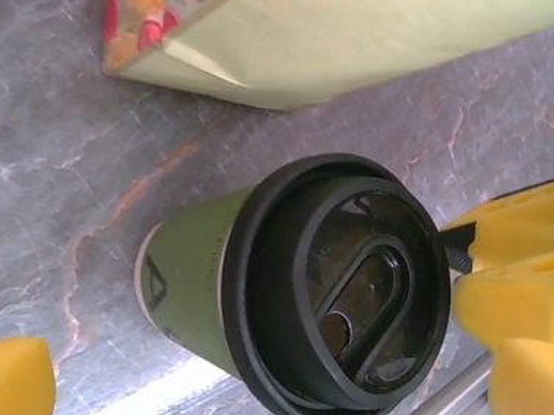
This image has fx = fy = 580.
As for the spot at pixel (x=84, y=241) and the cup at (x=307, y=304), the farther away is the spot at pixel (x=84, y=241).
From the look of it, the spot at pixel (x=325, y=329) is 6.8 in from the camera.
The real-world distance between the spot at pixel (x=545, y=136) and the cup at (x=307, y=304) is approximately 15.5 in.
Relative to the camera, the spot at pixel (x=149, y=133) sits at a depth of 10.6 in.
In the real scene, the spot at pixel (x=344, y=89) and the spot at pixel (x=149, y=133) are separated by 3.7 in, point to point.
Looking at the spot at pixel (x=545, y=136) and the spot at pixel (x=347, y=294), the one further back is the spot at pixel (x=545, y=136).
From the camera's viewpoint, the farther of the spot at pixel (x=469, y=199) and the spot at pixel (x=344, y=89) is the spot at pixel (x=469, y=199).
